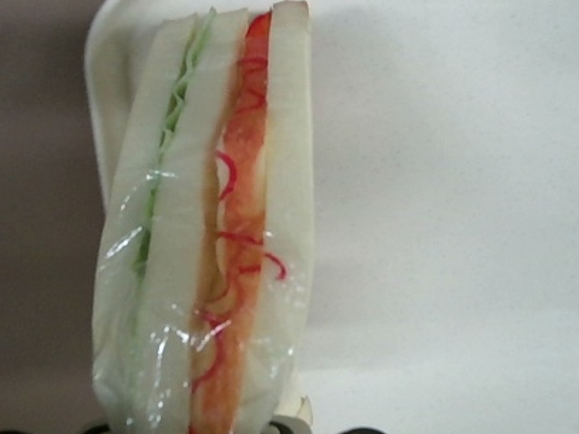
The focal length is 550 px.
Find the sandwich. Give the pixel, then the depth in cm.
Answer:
(208, 299), 11.2 cm

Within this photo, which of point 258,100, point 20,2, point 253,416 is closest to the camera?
point 253,416

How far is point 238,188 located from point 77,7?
118 mm

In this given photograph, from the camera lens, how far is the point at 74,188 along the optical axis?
218mm

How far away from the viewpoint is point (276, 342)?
11.3 centimetres

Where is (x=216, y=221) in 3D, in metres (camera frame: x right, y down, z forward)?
(-0.016, 0.001, 0.118)

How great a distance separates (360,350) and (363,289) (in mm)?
31

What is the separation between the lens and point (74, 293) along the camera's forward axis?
0.237m

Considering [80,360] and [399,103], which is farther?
[80,360]

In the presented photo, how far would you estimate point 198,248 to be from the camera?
11.5 centimetres

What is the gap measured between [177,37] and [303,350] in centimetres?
14.8

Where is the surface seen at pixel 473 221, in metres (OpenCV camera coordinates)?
(0.074, 0.001, 0.225)

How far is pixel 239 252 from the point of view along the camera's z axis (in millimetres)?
115

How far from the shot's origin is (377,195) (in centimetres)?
21.9

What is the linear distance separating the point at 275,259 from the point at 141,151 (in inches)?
1.70

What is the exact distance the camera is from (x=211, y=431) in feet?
0.340

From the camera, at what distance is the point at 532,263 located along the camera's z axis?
234mm
